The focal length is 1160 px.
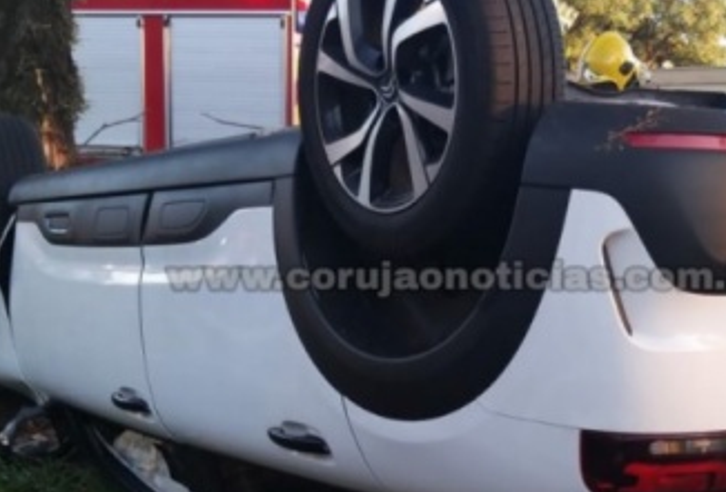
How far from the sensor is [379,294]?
262cm

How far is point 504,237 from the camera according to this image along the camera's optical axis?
7.72 feet

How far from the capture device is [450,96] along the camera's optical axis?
237 centimetres

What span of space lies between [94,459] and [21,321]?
1.66 ft

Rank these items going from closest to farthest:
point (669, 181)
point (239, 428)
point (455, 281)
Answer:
1. point (669, 181)
2. point (455, 281)
3. point (239, 428)

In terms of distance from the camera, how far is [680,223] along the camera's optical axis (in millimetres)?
2038

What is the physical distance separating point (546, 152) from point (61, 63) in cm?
398

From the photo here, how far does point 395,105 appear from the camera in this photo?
2.47m

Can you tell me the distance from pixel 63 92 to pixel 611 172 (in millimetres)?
4101

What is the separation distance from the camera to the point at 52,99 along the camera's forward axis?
18.6 ft

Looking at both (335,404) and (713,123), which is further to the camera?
(335,404)

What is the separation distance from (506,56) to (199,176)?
1055 millimetres

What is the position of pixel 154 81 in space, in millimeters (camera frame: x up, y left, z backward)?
(1576, 1976, -11473)

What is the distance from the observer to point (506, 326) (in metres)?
2.20

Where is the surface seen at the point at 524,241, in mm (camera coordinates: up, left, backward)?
(9, -304, -2174)

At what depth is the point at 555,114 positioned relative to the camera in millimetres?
2206

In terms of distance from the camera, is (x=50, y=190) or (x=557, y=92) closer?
(x=557, y=92)

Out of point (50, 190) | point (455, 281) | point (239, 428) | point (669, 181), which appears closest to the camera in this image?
point (669, 181)

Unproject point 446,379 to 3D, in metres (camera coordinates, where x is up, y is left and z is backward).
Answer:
(-0.27, -0.17, -2.31)

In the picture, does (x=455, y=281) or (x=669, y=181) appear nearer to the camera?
(x=669, y=181)

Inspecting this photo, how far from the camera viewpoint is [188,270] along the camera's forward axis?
297 cm

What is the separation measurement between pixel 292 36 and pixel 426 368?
8959 mm

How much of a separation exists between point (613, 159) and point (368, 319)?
748 millimetres
